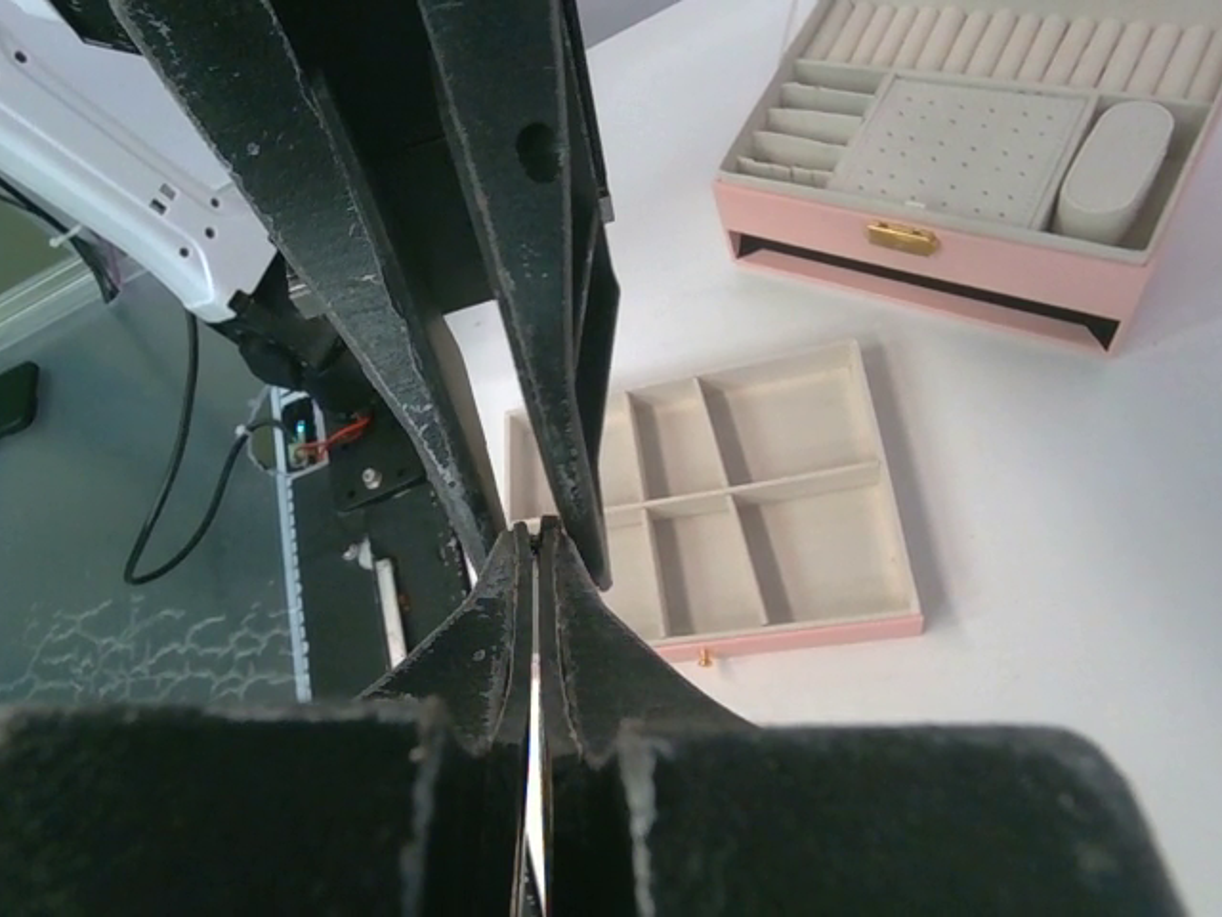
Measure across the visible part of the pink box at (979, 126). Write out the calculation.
Actual span ≈ 22.5 cm
Edge pixels: (775, 77), (1187, 177)
Span in pixels = √((1187 - 775)² + (177 - 77)²) = 424 px
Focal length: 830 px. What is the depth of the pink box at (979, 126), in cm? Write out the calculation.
Depth = focal length × actual span / span in pixels = 830 × 22.5 / 424 = 44.0 cm
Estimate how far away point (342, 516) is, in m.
0.577
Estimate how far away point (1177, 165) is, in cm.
39.4
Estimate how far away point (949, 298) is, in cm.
48.1
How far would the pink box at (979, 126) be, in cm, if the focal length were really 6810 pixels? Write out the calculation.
Depth = focal length × actual span / span in pixels = 6810 × 22.5 / 424 = 361.4 cm
